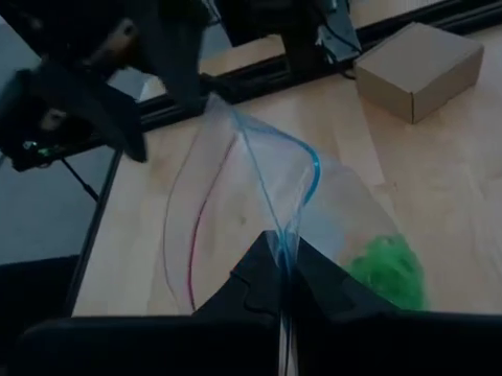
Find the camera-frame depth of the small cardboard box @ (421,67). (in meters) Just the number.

0.402

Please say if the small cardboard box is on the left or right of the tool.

right

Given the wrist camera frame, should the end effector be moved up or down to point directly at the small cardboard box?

up

